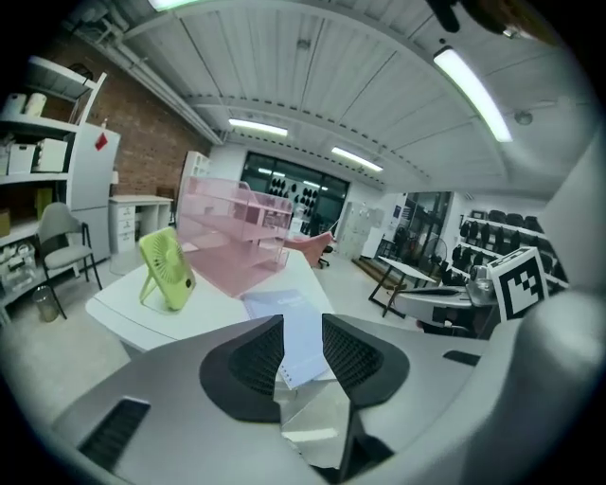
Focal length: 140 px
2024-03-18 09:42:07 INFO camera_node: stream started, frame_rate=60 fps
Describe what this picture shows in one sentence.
A wide-angle view past a gripper's two dark fingertips shows a white table holding a green fan, a pink translucent rack and a pale blue notebook, in a large room with shelves and furniture.
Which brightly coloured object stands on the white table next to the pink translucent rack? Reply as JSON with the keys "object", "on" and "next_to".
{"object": "green fan", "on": "white table", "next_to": "pink translucent rack"}
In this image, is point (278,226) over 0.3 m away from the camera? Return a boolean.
True
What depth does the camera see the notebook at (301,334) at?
Approximately 0.29 m.
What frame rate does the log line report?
60 fps
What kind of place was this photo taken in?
It was taken indoors, in a large workshop-like room with a white ceiling, strip lights and a brick wall.
